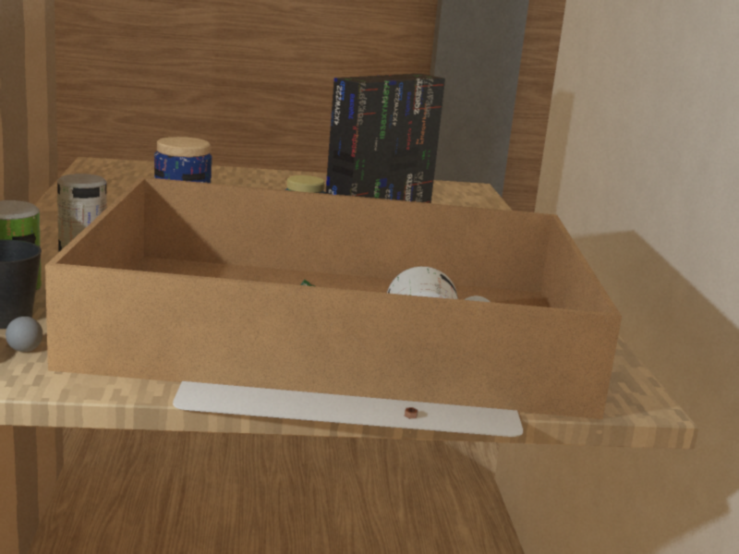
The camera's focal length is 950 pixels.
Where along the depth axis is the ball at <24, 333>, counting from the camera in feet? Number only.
3.4
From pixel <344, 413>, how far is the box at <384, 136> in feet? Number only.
1.8
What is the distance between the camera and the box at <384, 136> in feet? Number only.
4.6
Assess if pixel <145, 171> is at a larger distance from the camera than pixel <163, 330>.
Yes
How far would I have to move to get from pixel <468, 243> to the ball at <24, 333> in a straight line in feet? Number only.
2.1
